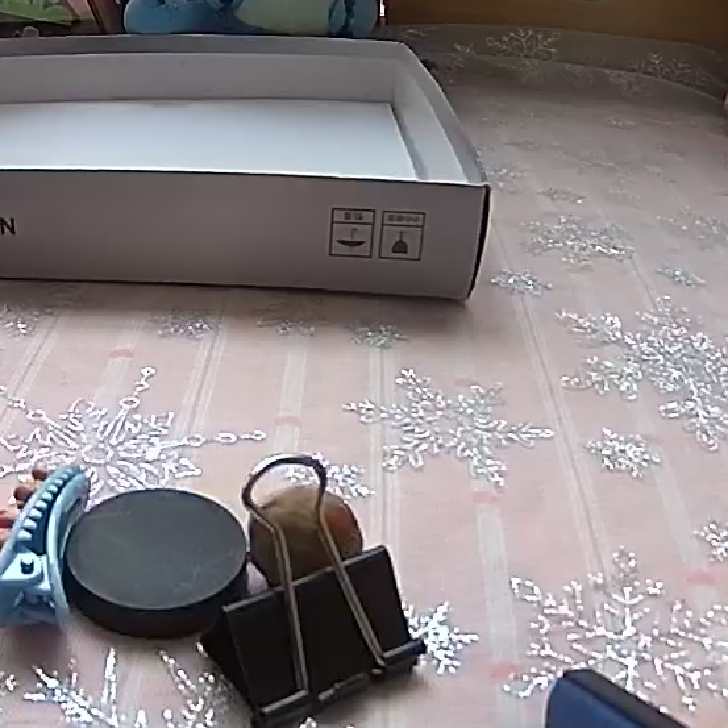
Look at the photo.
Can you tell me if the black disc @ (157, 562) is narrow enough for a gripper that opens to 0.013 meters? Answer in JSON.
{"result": false}

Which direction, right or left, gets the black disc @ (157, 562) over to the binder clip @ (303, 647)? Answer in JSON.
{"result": "right"}

